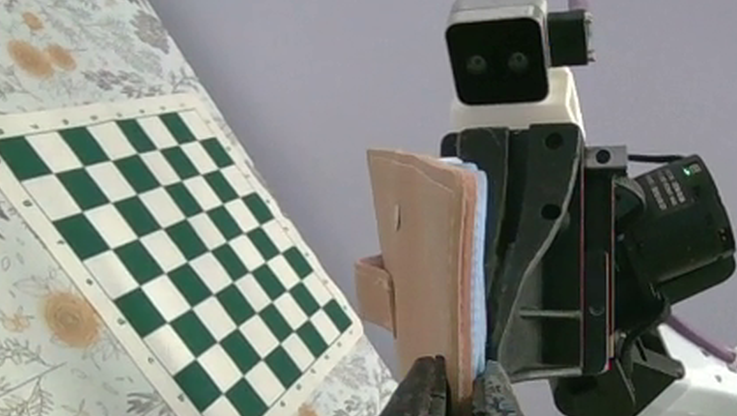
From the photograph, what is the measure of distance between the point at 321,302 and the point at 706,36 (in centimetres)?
49.8

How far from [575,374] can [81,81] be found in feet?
1.981

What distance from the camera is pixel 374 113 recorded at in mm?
902

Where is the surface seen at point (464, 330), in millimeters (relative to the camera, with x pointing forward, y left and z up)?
(126, -16, -21)

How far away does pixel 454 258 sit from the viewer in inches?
5.05

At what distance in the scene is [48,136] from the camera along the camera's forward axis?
0.669 m

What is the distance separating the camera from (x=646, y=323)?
383 mm

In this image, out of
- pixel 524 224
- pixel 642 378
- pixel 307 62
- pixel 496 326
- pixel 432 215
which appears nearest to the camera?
pixel 432 215

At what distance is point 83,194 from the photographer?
0.658 m

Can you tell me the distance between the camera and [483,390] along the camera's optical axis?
0.119 metres

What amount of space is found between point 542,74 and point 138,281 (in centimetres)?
43.3

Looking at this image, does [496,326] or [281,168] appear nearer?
[496,326]

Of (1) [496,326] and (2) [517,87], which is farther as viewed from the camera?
(2) [517,87]

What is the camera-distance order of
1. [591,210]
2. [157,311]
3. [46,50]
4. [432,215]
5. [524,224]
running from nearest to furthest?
[432,215] → [524,224] → [591,210] → [157,311] → [46,50]

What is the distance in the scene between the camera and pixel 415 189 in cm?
15.5

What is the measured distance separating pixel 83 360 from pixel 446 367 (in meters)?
0.480

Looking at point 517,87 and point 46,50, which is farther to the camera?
point 46,50

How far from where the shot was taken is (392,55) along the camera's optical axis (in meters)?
0.886

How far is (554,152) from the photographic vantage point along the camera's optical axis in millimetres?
296

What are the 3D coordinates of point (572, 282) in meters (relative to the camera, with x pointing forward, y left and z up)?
(0.293, -0.081, -0.030)

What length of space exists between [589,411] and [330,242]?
1.855 feet

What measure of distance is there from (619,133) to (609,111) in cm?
2.5

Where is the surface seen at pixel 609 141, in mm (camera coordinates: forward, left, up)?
(807, -262, 72)
